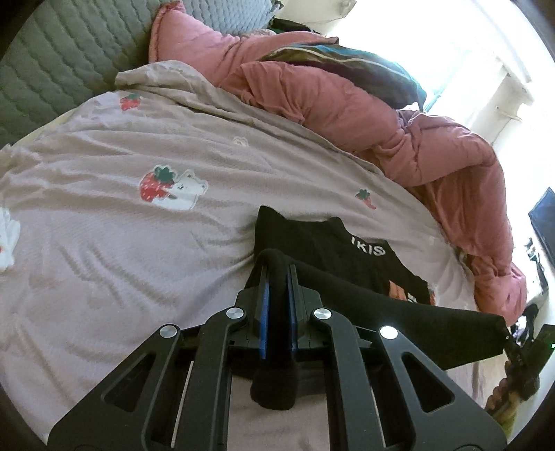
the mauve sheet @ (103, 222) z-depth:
19.2 cm.
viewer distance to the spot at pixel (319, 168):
46.1 cm.
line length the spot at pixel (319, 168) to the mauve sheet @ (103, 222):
42.1 cm.
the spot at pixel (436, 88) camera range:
221.8 cm.
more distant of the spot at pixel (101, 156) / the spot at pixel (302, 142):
The spot at pixel (302, 142).
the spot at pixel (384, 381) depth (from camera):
4.8 cm.
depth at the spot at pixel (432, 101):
234.8 cm.
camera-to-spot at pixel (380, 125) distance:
49.0 cm.
